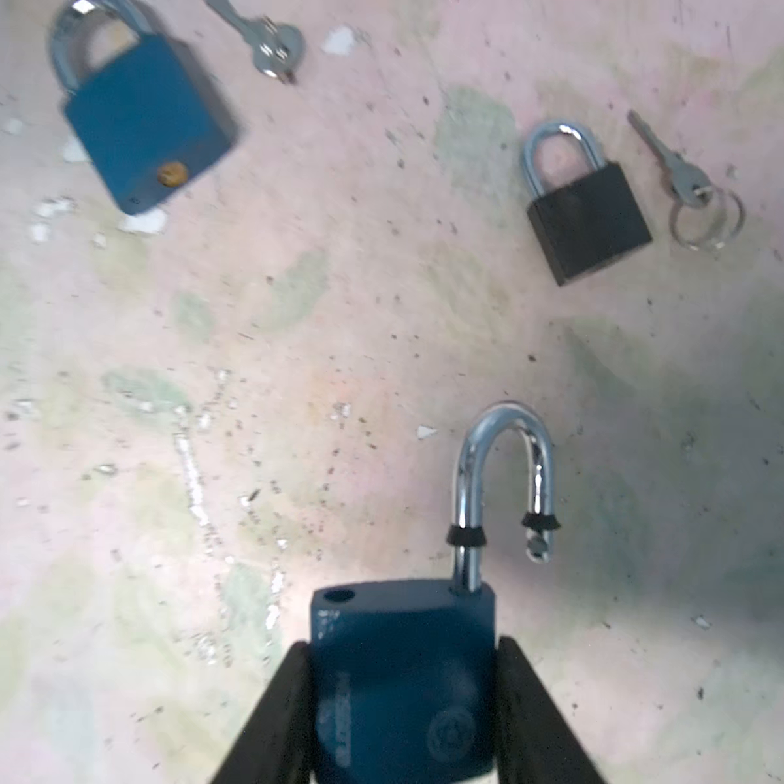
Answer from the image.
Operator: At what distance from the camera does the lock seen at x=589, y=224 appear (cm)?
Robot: Its depth is about 14.5 centimeters.
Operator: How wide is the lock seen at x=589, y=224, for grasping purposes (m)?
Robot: Roughly 0.033 meters.
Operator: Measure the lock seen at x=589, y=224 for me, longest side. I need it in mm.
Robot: I'd guess 55 millimeters.
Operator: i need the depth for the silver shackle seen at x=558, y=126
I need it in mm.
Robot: 156 millimeters from the camera.
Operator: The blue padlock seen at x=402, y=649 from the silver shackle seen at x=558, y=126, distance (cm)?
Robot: approx 16.5 centimeters
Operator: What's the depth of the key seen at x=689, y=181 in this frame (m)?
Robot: Roughly 0.153 meters from the viewpoint.
